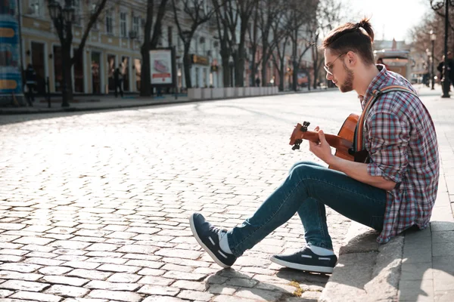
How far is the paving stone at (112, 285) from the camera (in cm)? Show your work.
Edge pixels: (87, 284), (138, 287)
Physical size ≈ 27.8 cm
Size in pixels = √((138 − 87)² + (287 − 284)²) = 51 px
Focal length ≈ 630 px
Depth = focal length × physical size / size in pixels = 630 × 27.8 / 51 = 343.4 cm
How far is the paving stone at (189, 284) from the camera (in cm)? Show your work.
Edge pixels: (172, 283), (206, 287)
Physical size ≈ 18.6 cm
Size in pixels = √((206 − 172)² + (287 − 283)²) = 34 px
Depth = focal length × physical size / size in pixels = 630 × 18.6 / 34 = 344.6 cm
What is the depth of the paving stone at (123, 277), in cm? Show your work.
Edge pixels: (109, 277), (139, 278)
Physical size ≈ 17.4 cm
Size in pixels = √((139 − 109)² + (278 − 277)²) = 30 px
Depth = focal length × physical size / size in pixels = 630 × 17.4 / 30 = 365.4 cm
